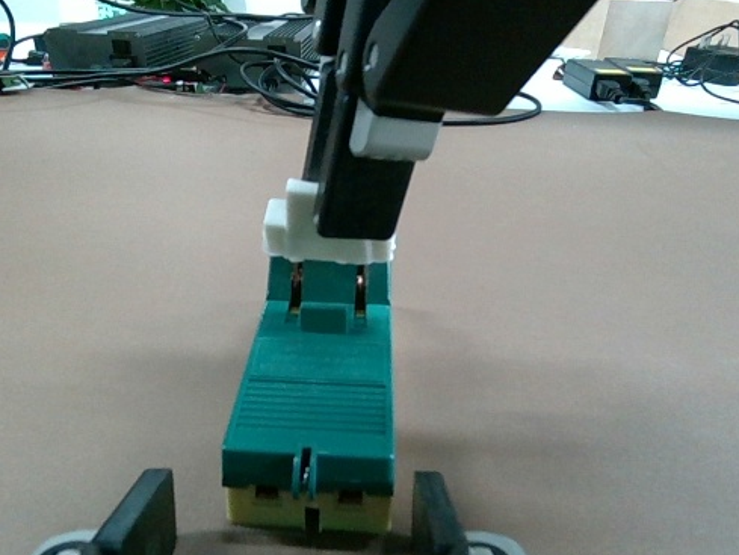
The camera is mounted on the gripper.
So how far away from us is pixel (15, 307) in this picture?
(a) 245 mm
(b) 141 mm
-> a
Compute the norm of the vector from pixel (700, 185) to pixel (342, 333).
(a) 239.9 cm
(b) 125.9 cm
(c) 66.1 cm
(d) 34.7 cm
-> d
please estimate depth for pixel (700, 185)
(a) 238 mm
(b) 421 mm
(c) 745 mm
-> b
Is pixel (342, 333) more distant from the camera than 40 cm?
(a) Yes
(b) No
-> b
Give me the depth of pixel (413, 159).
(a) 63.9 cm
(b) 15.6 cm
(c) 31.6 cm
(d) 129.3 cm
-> b
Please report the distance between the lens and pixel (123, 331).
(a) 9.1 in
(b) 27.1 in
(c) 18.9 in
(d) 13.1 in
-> a
